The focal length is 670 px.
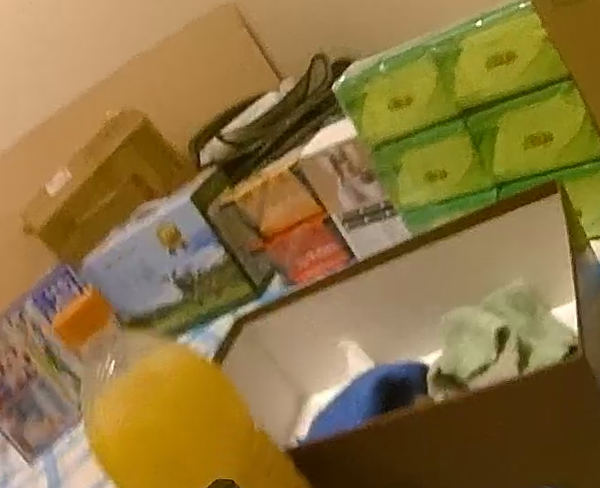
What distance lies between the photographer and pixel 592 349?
0.335 meters

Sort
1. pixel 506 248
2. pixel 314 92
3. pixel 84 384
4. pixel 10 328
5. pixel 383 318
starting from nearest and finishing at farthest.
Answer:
pixel 84 384 → pixel 506 248 → pixel 383 318 → pixel 10 328 → pixel 314 92

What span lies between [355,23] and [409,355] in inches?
48.42

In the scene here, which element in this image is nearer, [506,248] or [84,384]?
[84,384]

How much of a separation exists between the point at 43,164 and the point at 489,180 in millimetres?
1450

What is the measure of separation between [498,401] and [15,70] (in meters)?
1.845

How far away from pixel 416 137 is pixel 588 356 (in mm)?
426

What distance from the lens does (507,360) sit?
480 mm

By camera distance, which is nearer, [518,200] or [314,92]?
[518,200]

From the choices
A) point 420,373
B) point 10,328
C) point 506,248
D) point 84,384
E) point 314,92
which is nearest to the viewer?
point 84,384

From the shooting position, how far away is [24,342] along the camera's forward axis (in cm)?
106.9

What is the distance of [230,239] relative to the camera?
1.068m

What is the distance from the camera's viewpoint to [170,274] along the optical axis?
110.4 cm

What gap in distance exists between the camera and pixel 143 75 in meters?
1.936

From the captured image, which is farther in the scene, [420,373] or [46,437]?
[46,437]

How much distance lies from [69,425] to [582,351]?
977 millimetres

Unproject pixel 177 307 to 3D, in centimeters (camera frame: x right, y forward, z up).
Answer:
(-20.8, 113.0, -10.4)

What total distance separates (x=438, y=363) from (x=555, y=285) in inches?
5.41

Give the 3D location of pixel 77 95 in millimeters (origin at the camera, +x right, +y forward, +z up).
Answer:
(-654, 1882, 441)

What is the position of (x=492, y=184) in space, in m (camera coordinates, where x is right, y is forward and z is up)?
(0.197, 0.682, 0.064)

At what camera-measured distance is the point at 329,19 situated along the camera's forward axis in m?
1.741

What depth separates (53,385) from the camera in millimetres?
1084

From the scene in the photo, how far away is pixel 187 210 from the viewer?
3.415 feet
